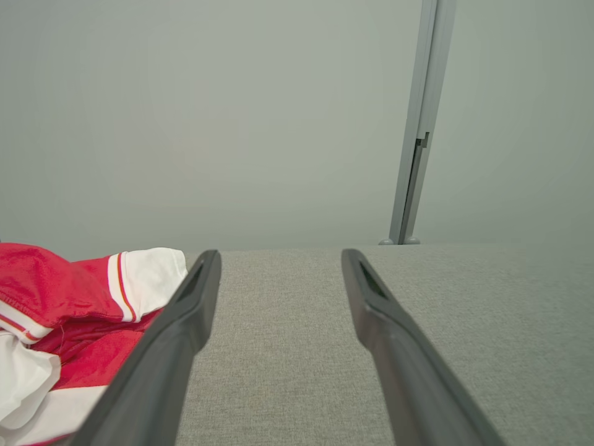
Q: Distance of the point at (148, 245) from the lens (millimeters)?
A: I'd estimate 725 mm.
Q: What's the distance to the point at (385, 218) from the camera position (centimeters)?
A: Close to 76.5 cm.
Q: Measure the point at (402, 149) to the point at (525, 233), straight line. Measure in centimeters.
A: 43.7 cm
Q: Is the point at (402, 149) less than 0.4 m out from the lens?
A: no
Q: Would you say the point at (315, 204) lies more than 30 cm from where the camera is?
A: yes
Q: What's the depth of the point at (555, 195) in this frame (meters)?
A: Estimated at 0.779 m.
